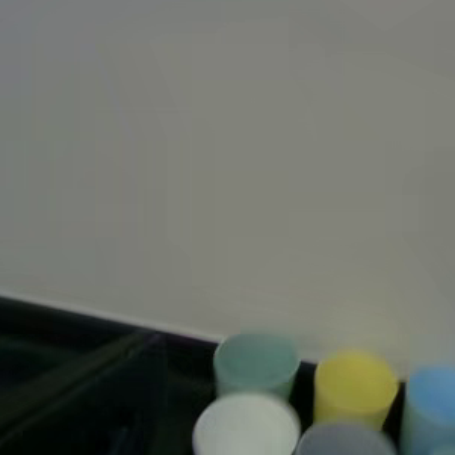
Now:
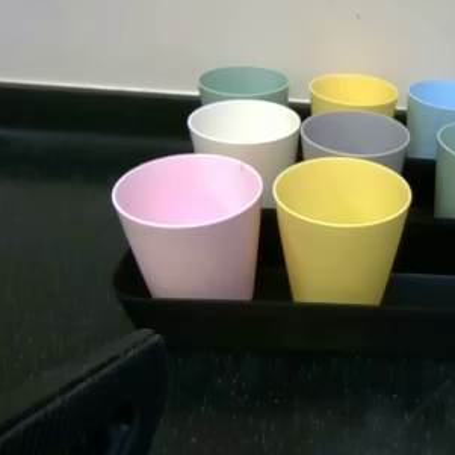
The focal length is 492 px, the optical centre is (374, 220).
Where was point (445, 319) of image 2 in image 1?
out of view
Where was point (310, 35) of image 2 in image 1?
[324, 314]
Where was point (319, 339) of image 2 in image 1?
out of view
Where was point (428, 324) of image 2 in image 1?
out of view
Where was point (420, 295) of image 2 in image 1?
out of view
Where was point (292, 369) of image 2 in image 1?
out of view
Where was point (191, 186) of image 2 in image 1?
out of view
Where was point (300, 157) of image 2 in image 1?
out of view
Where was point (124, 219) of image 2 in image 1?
out of view
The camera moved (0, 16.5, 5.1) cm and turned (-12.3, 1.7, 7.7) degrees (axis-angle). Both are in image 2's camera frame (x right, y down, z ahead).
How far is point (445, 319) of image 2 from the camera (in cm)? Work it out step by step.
Match in image 1: out of view, so can't triangulate
Depth ≈ 26.1 cm
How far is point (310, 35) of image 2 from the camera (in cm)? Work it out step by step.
Match in image 1: (324, 314)
Lens distortion: small
Corrected for the turn = (324, 314) rotated by (12.3, -1.7, -7.7) degrees = (316, 214)
Disparity in y = 214 - 35 = 179 px
Pixels from centre = 214 - 220 = -6 px
Depth = (focal length * move down - pixels from centre * move ahead) / disparity = (492 * 16.5 - (-6) * 5.1) / 179 = (8118 - (-30.6)) / 179 = 8148.6 / 179 = 45.5 cm
